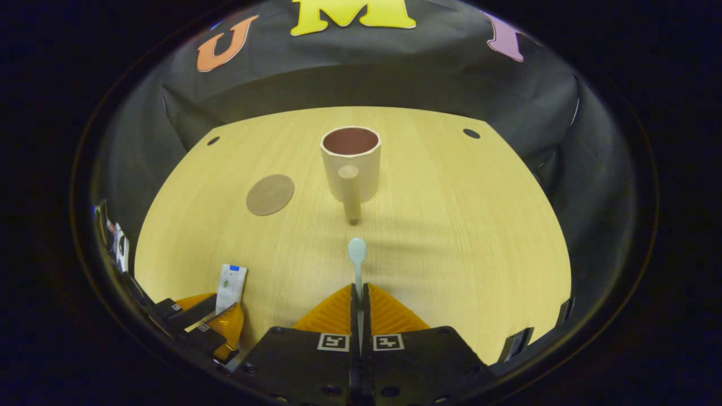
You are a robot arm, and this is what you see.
**Question:** Could you estimate how far point (201, 226) is from the camera?
**Answer:** The depth is 25.8 cm.

**Question:** What's the distance from my viewpoint to point (227, 127)?
**Answer:** Its depth is about 50.6 cm.

**Question:** Compute the depth of point (452, 283) in camera coordinates.
**Answer:** Depth: 19.8 cm.

**Question:** Work out how far point (486, 306) is from the camera's viewpoint.
**Answer:** Roughly 17.3 cm from the viewpoint.

**Question:** what is distance between point (227, 127) and point (201, 226)
**Answer:** 55.0 cm or so.

